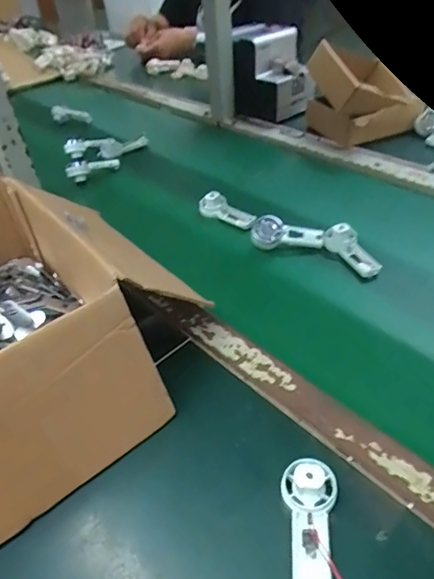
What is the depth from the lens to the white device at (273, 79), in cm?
89.9
